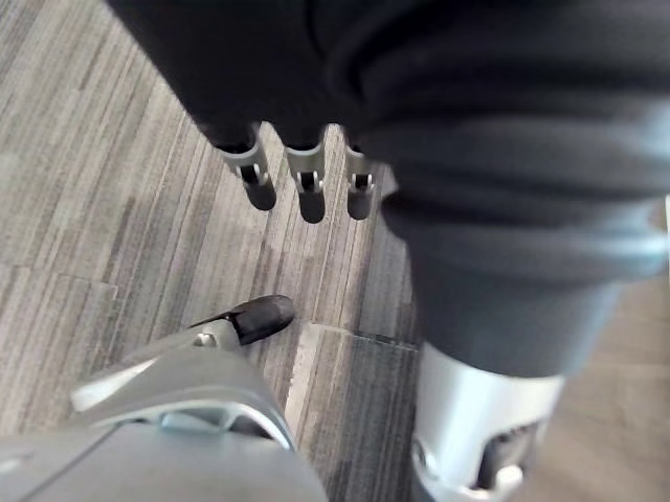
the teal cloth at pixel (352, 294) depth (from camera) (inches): no teal cloth visible
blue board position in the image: not visible
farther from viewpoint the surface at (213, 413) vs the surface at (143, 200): surface at (143, 200)
